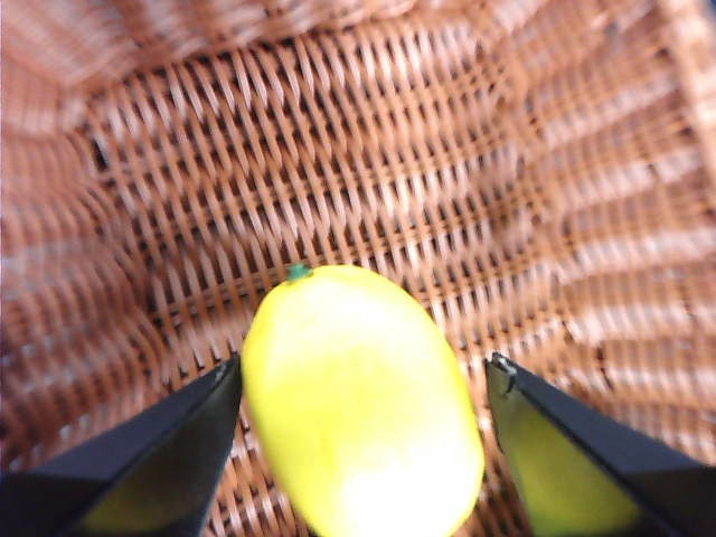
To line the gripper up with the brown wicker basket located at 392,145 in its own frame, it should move 0.008 m right and 0.049 m up.
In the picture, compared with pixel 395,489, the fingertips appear higher.
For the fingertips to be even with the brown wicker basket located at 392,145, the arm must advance 0.075 m.
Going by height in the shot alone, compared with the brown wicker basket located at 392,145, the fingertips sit lower.
